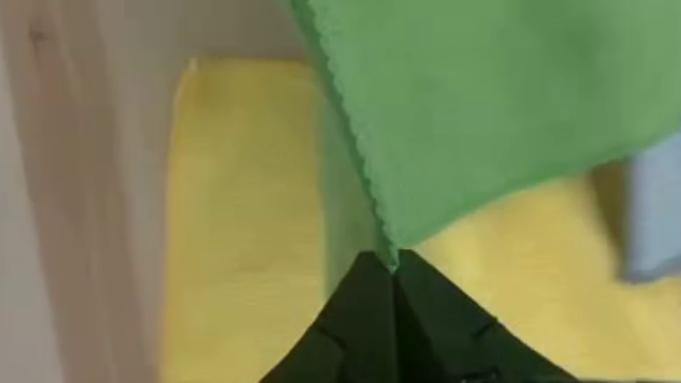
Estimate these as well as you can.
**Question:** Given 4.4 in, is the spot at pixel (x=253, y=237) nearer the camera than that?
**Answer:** no

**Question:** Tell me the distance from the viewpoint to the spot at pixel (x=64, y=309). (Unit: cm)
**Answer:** 24.1 cm

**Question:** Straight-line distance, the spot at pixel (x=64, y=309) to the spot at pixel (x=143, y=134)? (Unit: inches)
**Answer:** 3.2 in

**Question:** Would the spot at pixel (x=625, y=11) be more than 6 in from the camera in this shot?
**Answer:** yes

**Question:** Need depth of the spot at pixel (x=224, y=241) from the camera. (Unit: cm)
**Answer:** 24.3 cm

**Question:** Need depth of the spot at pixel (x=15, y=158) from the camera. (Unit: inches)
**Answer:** 9.1 in

